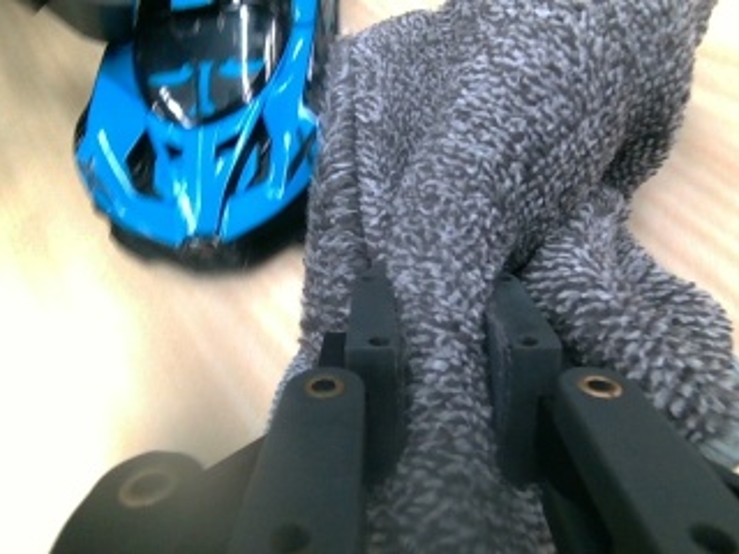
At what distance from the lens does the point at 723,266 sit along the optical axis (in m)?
0.117

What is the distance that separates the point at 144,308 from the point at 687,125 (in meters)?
0.156

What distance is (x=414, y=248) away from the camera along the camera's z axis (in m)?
0.078

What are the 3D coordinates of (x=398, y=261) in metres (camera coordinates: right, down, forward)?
(0.005, -0.002, 0.079)

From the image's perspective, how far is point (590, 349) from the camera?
0.243 ft

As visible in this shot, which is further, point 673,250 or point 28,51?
point 28,51

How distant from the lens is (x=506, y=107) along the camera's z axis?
7.7 cm

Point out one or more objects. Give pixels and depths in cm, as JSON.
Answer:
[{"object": "grey cloth", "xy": [502, 174], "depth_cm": 7.7}]

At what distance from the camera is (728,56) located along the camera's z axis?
14.0cm

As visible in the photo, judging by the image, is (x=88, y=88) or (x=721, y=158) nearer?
(x=721, y=158)

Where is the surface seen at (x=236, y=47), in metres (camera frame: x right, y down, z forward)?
(-0.035, -0.061, 0.135)

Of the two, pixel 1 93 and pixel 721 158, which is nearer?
pixel 721 158

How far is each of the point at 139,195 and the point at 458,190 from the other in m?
0.089

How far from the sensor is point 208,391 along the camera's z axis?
126 mm

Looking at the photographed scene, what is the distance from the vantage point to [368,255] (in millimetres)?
90

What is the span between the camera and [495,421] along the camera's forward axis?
71 millimetres

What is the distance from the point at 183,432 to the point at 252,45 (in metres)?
0.101

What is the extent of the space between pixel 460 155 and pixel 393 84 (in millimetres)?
31
